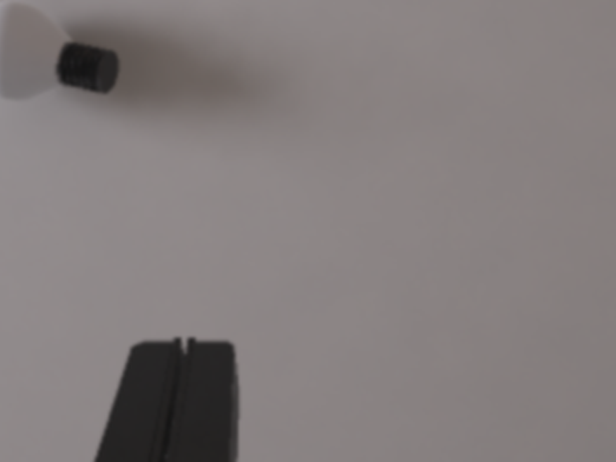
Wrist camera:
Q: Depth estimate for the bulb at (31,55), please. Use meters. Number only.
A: 0.20
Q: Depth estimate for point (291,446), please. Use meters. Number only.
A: 0.23
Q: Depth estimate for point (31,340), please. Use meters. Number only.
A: 0.24
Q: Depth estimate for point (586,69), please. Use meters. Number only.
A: 0.20
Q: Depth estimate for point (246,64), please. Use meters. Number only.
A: 0.21
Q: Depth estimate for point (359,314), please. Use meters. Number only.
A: 0.22
